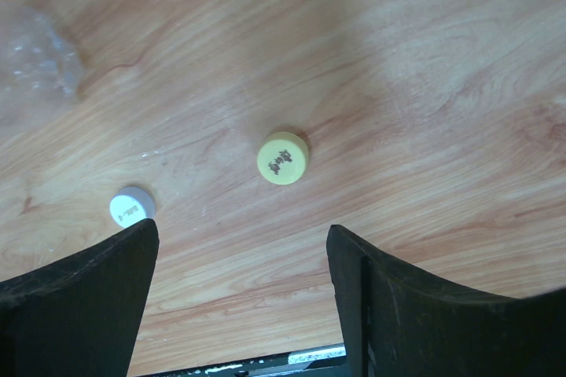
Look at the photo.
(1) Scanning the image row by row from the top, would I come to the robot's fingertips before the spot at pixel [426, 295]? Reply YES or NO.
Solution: YES.
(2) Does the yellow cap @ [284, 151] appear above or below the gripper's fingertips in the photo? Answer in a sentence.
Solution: In the photo, the yellow cap @ [284, 151] is above the gripper's fingertips.
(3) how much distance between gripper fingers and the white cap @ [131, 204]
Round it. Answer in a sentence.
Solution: Measured at the fingertips, my distance to the white cap @ [131, 204] is 12 cm.
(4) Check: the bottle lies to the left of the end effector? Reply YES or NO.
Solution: YES.
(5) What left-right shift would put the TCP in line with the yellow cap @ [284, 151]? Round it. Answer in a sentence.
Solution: The left-right offset of the yellow cap @ [284, 151] with respect to the end effector is 2 cm right.
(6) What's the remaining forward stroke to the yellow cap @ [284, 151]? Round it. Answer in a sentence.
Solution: The approach depth from the fingertips to the yellow cap @ [284, 151] is about 6 cm.
